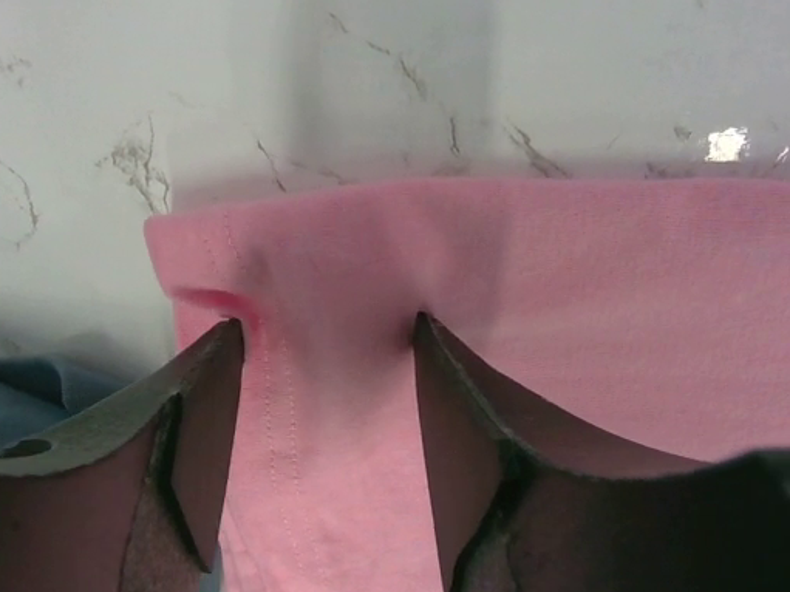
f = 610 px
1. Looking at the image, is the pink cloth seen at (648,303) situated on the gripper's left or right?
right
